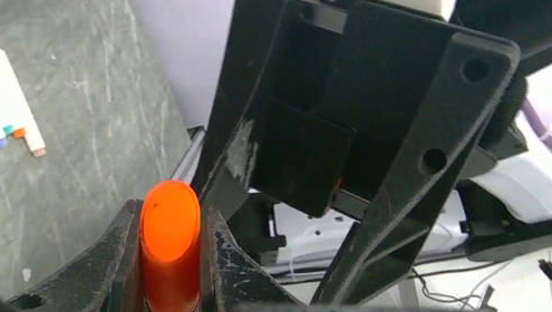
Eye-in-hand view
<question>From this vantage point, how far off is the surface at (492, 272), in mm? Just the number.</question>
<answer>878</answer>
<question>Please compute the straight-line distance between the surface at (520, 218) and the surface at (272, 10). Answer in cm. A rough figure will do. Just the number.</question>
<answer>39</answer>
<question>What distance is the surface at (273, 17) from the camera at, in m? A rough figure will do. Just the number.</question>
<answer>0.19</answer>
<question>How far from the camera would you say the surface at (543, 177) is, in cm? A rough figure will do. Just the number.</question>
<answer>41</answer>
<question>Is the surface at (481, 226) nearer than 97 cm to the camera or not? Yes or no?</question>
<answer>Yes.</answer>
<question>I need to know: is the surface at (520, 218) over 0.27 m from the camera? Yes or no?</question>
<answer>Yes.</answer>
